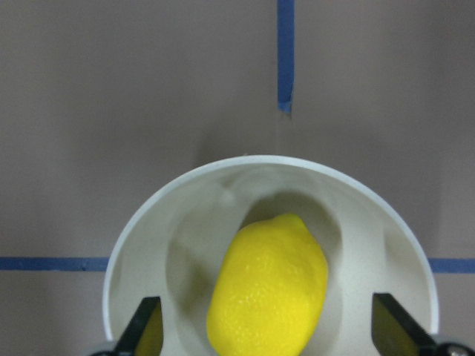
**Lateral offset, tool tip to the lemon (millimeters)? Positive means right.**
2

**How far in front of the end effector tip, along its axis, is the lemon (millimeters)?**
6

